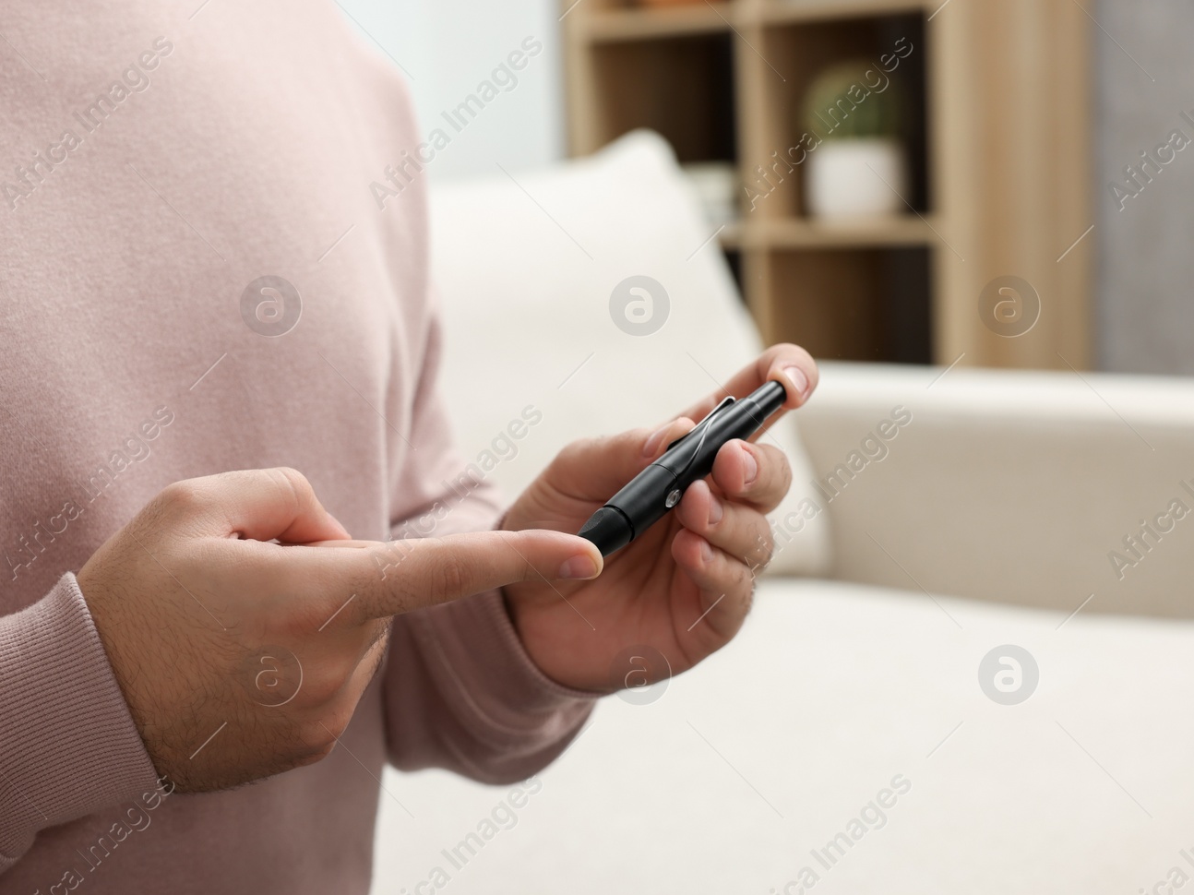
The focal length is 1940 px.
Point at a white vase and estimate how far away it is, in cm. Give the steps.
Position in the image: (856, 178)
Edges: (805, 186), (906, 171)
Size in the image = √((906 - 805)² + (186 - 171)²) = 102 px
True size ≈ 12.4 cm
Distance from the camera = focal length × true size / size in the image = 1940 × 12.4 / 102 = 235.8 cm
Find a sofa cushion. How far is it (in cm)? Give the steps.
Position in the image: (567, 324)
Edges: (437, 185), (827, 542)
Size in the image = √((827 - 437)² + (542 - 185)²) = 529 px
True size ≈ 39.4 cm
Distance from the camera = focal length × true size / size in the image = 1940 × 39.4 / 529 = 144.5 cm
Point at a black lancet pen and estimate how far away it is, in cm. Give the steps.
Position in the image: (679, 469)
Edges: (593, 542), (780, 383)
Size in the image = √((780 - 593)² + (542 - 383)²) = 245 px
True size ≈ 10.0 cm
Distance from the camera = focal length × true size / size in the image = 1940 × 10.0 / 245 = 79.2 cm
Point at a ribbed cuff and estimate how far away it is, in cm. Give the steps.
Position in the image: (35, 718)
Edges: (3, 618), (68, 821)
Size in the image = √((68 - 3)² + (821 - 618)²) = 213 px
True size ≈ 8.2 cm
Distance from the camera = focal length × true size / size in the image = 1940 × 8.2 / 213 = 74.7 cm
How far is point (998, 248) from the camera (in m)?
2.253
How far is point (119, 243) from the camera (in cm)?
84.1
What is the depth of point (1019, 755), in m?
1.136
